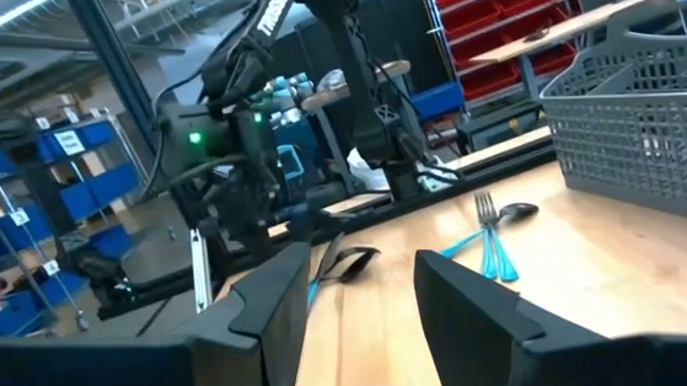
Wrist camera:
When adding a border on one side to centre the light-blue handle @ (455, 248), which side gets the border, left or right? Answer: right
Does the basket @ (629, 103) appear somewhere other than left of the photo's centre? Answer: yes
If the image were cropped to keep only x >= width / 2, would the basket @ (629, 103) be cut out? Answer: no
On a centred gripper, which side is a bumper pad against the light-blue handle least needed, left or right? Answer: left
